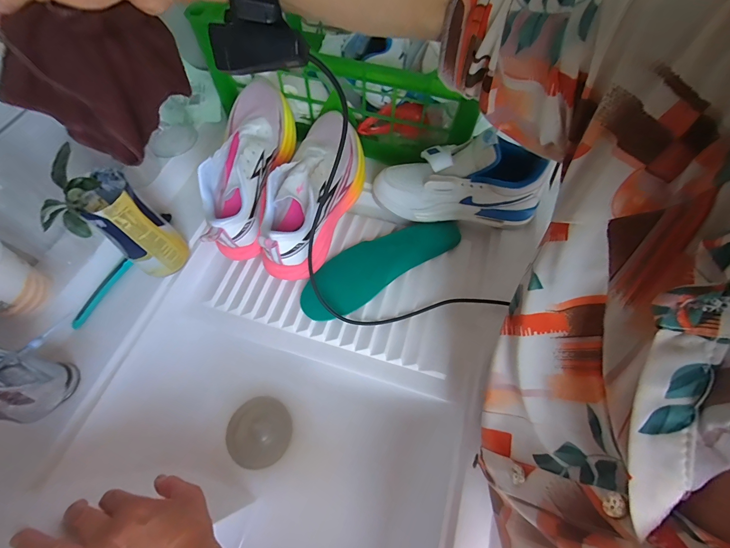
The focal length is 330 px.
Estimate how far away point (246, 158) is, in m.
0.444
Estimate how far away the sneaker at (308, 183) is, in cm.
48.6
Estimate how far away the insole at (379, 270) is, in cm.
50.3
